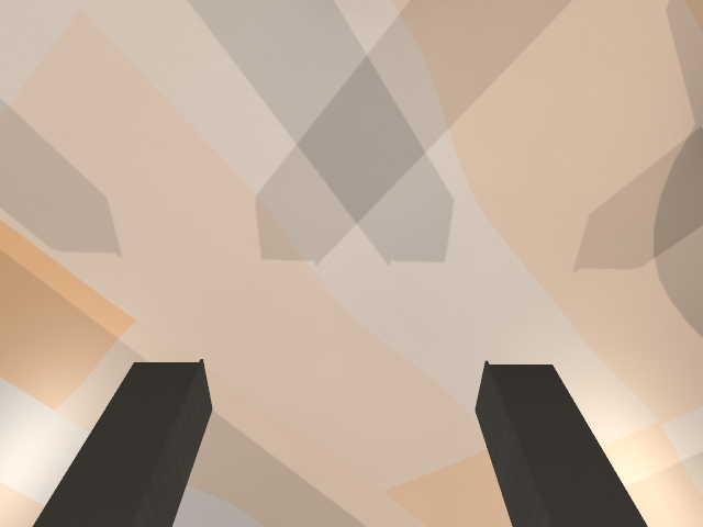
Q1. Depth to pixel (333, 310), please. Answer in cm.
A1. 11.1

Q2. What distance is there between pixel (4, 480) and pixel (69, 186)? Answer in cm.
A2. 11.4

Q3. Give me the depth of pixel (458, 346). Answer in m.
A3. 0.117

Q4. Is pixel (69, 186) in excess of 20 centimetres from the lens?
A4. no

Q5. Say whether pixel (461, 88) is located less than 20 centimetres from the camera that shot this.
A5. yes

